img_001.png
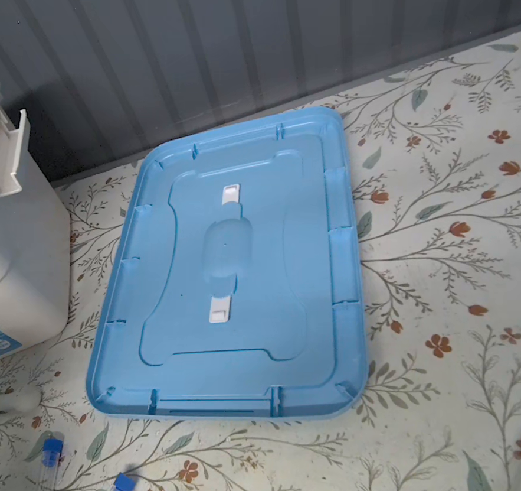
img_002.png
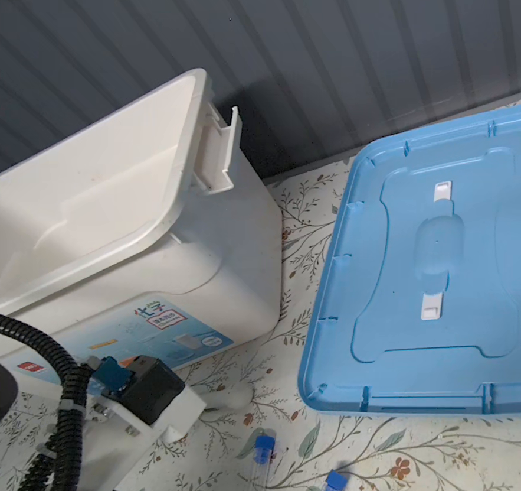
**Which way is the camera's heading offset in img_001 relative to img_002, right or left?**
right

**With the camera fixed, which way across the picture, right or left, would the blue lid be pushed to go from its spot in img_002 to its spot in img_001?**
left

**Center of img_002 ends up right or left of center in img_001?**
left

